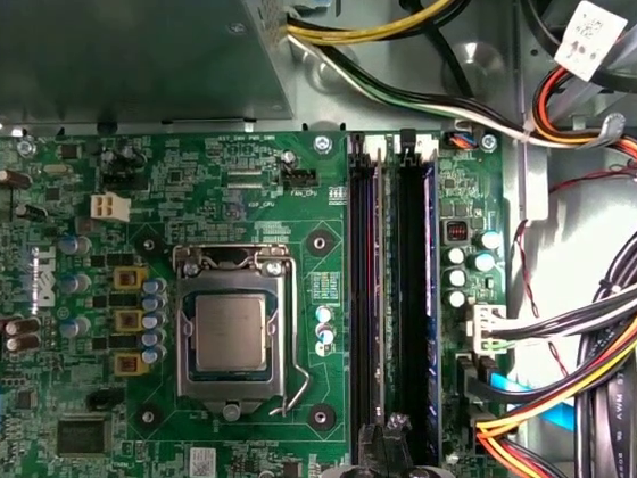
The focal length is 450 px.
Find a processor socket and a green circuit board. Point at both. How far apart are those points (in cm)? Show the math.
Processor socket: at (230, 329), depth ≈ 19.0 cm
Green circuit board: at (94, 296), depth ≈ 19.6 cm
Difference across the image ≈ 6.3 cm
Depth difference = 19.6 − 19.0 = 0.6 cm
Total distance = √(difference across the image² + depth difference²) = √(6.3² + 0.6²) = 6.3 cm
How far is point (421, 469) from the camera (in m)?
0.11
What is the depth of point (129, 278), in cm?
19.0
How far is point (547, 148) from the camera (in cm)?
21.1
